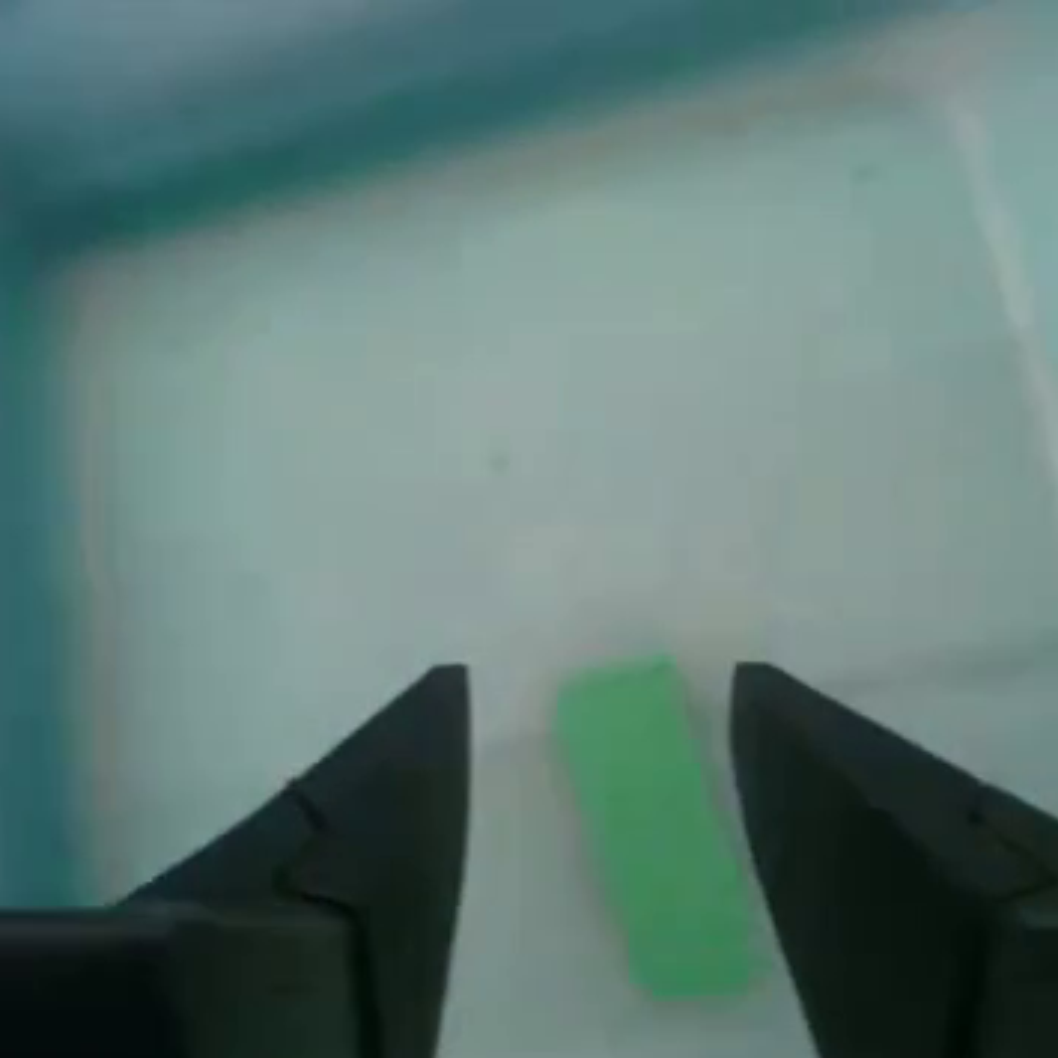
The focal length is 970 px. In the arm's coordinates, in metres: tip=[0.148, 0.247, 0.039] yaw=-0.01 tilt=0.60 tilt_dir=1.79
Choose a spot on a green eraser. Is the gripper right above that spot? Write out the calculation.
Green eraser: at (651, 827)
Spot straight below the gripper: (629, 734)
Offset right in the image ≈ 0.003 m
Offset up in the image ≈ -0.015 m
Image right, in the arm's axes = (cos(yaw), sin(yaw)) = (cos(-0.01), sin(-0.01)) = (1.000, -0.010)
Image up, in the arm's axes = (-sin(yaw), cos(yaw)) = (0.010, 1.000)
Move = offset right * image right + offset up * image up = 0.003 * (1.000, -0.010) + (-0.015) * (0.010, 1.000) = (0.003, -0.015) m
Target = tip + move = (0.148, 0.247) + (0.003, -0.015) = (0.151, 0.232) m
Distance to move = sqrt(0.003^2 + (-0.015)^2) = 0.015 m
Lined up (within 0.02 m)? 0.015 < 0.02, so yes
